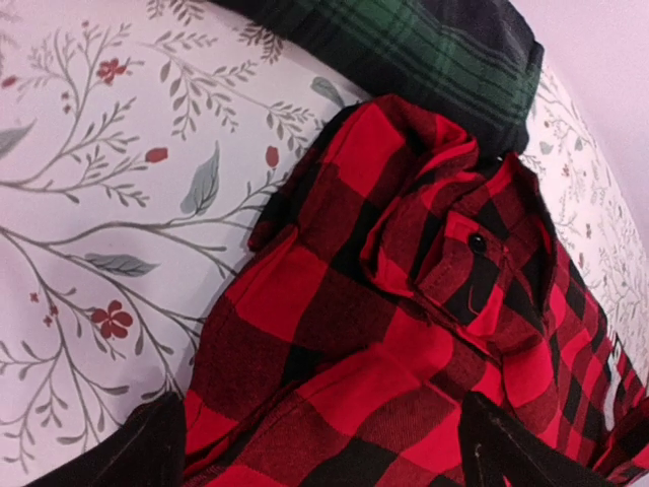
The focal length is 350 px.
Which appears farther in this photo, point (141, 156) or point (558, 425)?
point (558, 425)

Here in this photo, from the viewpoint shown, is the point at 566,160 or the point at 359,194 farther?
the point at 566,160

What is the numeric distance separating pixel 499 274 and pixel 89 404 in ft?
0.686

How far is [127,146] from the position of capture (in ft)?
0.405

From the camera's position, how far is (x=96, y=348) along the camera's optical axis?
111 mm

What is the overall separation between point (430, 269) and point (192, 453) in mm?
133

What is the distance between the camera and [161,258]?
12.6 centimetres

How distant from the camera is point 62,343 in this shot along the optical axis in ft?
0.346

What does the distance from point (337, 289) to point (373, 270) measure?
1.8cm

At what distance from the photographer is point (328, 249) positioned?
14.9 centimetres

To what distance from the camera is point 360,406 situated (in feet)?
0.439

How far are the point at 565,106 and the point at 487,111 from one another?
0.241m

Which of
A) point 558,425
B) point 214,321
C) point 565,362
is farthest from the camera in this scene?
point 565,362

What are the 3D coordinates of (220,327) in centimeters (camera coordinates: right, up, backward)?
(-3.7, -3.3, -12.1)

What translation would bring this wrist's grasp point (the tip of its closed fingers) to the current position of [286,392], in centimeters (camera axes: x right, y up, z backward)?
(-1.4, -0.7, -3.0)

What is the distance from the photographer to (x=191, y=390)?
106 mm

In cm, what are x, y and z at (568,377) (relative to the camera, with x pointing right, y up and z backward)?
(20.7, -11.7, -22.3)

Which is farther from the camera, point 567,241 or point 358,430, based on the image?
point 567,241

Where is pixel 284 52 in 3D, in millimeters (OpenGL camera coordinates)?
(-19, 94, -157)

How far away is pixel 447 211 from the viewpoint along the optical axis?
18.3 cm

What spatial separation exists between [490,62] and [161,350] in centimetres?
20.3

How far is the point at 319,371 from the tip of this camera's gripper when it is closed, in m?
0.039

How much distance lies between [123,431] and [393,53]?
0.173m

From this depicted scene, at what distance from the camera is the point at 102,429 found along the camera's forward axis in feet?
0.351

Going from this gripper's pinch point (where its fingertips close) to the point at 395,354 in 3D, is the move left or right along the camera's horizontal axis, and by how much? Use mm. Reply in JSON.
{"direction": "right", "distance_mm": 34}

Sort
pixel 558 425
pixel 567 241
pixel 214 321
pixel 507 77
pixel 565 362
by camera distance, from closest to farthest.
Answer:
pixel 214 321, pixel 507 77, pixel 558 425, pixel 565 362, pixel 567 241

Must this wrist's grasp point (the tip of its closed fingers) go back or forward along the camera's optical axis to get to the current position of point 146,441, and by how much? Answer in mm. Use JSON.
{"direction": "back", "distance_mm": 26}
